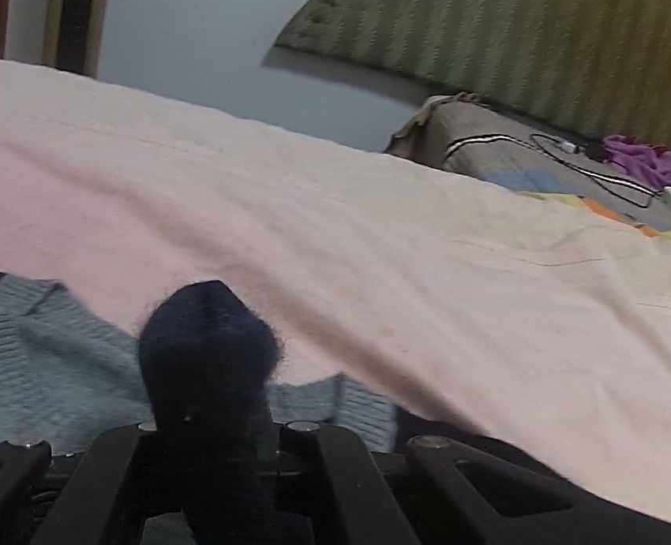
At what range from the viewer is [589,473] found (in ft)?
0.837

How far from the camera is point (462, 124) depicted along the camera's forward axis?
113.1cm

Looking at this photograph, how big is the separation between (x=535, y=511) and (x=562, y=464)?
8.17 inches

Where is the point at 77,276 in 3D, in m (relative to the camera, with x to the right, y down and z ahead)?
(-0.130, 0.002, 0.280)

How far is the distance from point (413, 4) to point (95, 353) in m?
1.266

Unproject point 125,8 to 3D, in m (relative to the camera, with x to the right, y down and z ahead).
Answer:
(-0.491, -0.650, 1.273)

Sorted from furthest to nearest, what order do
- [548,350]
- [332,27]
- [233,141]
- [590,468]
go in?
[332,27]
[233,141]
[548,350]
[590,468]

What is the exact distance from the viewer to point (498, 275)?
425 millimetres

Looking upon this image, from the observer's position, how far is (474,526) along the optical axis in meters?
0.067

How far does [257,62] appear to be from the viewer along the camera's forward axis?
1.357m

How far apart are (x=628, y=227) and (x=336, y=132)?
3.072 ft

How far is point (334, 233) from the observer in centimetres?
40.1

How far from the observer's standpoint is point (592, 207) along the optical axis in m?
0.672

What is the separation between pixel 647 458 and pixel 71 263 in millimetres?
325

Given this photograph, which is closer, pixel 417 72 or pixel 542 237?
pixel 542 237

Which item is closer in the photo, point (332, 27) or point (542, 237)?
point (542, 237)

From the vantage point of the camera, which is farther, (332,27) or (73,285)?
(332,27)

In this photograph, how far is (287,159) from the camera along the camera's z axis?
525mm

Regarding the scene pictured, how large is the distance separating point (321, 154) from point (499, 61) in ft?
3.148

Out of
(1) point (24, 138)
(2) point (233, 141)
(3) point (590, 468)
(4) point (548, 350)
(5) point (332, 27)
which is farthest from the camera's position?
(5) point (332, 27)

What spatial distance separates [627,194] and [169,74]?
1079 mm

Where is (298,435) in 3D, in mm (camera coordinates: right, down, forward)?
(-6, 28, 100)

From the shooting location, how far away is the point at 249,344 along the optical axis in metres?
0.091
